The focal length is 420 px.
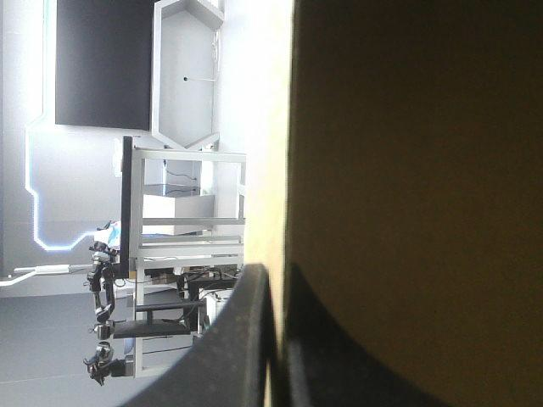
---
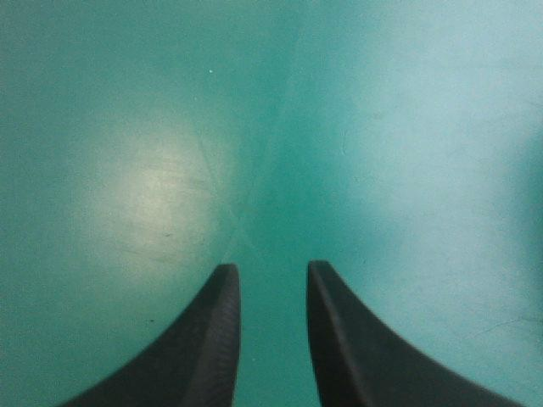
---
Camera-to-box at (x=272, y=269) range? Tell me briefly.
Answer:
The depth of the box at (x=272, y=269) is 0.22 metres.
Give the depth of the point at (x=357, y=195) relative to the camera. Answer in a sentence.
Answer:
The z-distance from the camera to the point at (x=357, y=195) is 0.21 metres.
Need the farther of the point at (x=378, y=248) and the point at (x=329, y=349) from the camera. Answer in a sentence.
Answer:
Of the point at (x=378, y=248) and the point at (x=329, y=349), the one sitting further away is the point at (x=378, y=248).
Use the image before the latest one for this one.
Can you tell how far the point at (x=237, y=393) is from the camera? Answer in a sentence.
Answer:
The estimated depth of the point at (x=237, y=393) from the camera is 0.06 metres.
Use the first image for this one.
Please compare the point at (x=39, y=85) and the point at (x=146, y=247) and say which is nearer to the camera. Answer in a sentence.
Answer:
From the camera's viewpoint, the closer of the point at (x=39, y=85) and the point at (x=146, y=247) is the point at (x=146, y=247).
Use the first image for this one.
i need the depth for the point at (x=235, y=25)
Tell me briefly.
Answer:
The depth of the point at (x=235, y=25) is 5.15 metres.
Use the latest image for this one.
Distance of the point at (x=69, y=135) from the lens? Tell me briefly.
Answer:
The point at (x=69, y=135) sits 0.23 metres from the camera.
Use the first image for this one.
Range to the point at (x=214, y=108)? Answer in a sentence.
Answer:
The point at (x=214, y=108) lies at roughly 5.93 metres from the camera.
